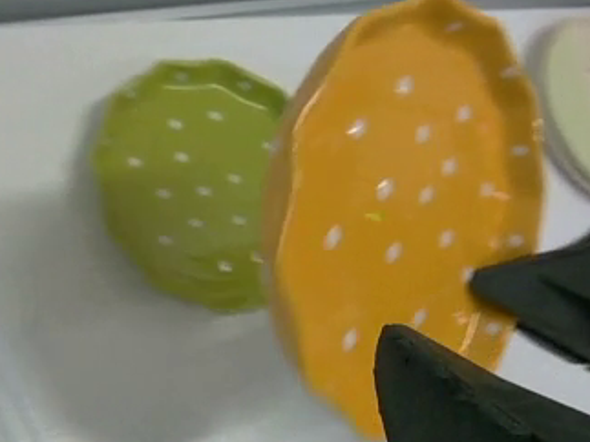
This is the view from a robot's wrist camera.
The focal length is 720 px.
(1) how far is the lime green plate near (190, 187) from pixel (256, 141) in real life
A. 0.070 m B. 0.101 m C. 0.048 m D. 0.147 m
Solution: A. 0.070 m
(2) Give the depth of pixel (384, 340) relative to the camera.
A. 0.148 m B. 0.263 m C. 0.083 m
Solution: A. 0.148 m
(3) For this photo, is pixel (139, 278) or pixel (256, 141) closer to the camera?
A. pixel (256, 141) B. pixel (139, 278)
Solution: B. pixel (139, 278)
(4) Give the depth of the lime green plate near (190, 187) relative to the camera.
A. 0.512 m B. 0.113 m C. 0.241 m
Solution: A. 0.512 m
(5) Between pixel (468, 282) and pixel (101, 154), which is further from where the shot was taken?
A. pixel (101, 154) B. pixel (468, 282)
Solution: A. pixel (101, 154)
